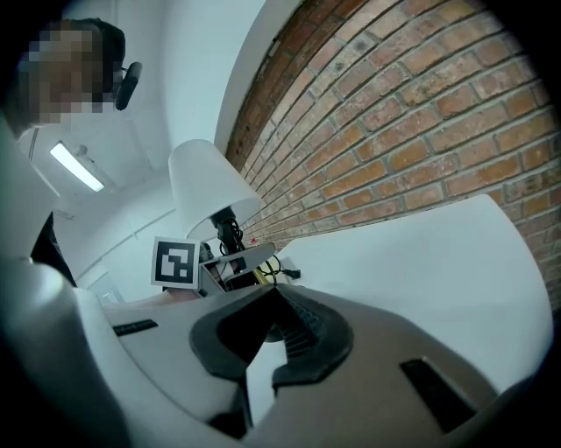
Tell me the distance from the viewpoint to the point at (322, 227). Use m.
0.575 m
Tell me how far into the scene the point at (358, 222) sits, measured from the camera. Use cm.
43.1 cm
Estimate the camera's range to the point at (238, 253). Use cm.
20.3 cm
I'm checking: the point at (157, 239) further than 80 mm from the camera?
Yes
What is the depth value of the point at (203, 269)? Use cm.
15.7 cm
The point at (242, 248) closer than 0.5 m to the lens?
Yes
